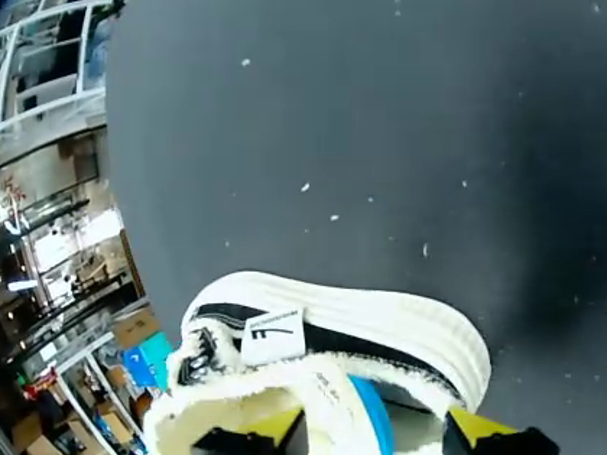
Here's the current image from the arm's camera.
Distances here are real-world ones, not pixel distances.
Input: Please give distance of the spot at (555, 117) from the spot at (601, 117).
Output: 0.7 in
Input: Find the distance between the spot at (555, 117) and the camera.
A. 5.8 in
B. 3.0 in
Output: B. 3.0 in
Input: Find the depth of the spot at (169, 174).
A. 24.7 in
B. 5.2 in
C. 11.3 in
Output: C. 11.3 in
